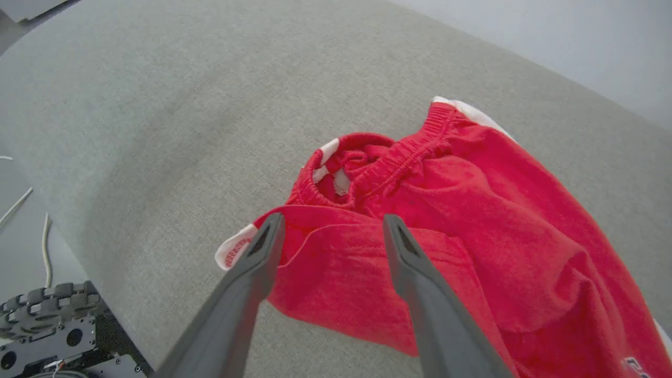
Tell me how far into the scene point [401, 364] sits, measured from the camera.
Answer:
158 millimetres
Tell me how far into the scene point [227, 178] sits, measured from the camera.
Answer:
214 millimetres
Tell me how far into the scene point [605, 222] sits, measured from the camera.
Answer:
194 millimetres
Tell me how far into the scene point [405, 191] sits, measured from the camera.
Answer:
173 millimetres
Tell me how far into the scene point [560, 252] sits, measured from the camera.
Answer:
135 millimetres
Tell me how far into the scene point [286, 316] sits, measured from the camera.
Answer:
170 millimetres
